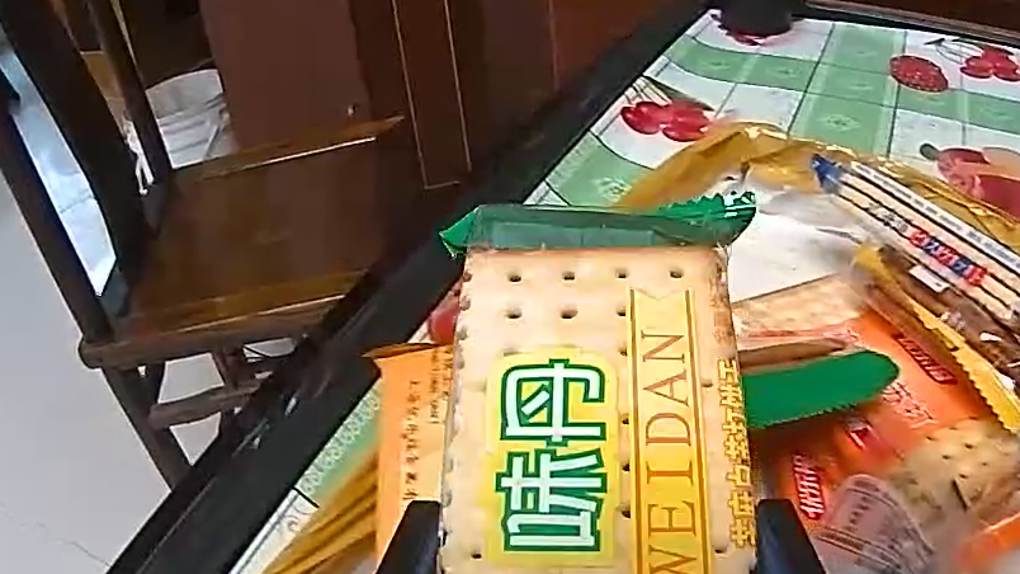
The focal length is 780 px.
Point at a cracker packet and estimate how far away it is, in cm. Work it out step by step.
Pixel: (596, 558)
Edge pixels: (443, 492), (752, 480)
Apparent size = √((752 − 443)² + (492 − 480)²) = 309 px
Actual size ≈ 4.4 cm
Depth = focal length × actual size ÷ apparent size = 780 × 4.4 ÷ 309 = 11.1 cm
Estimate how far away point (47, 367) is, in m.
1.464
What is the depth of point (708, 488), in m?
0.108
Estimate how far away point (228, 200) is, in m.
0.968
